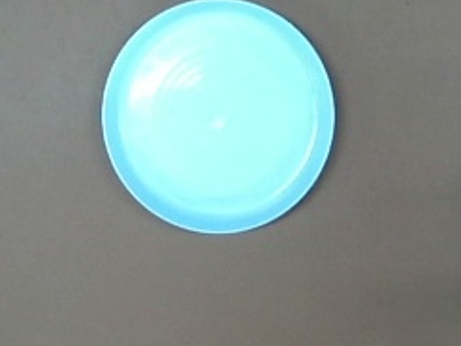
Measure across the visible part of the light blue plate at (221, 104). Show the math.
Physical size ≈ 18.5 cm
Edge pixels: (102, 115), (333, 115)
Size in the image = 333 - 102 = 231 px
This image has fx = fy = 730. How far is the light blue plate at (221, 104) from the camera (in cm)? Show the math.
Depth = focal length · physical size / size in the image = 730 · 18.5 / 231 = 58.5 cm
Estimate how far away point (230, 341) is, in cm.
62.2
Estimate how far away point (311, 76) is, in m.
0.573
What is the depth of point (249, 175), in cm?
59.6
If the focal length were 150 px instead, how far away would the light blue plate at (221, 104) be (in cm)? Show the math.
Depth = focal length · physical size / size in the image = 150 · 18.5 / 231 = 12.0 cm
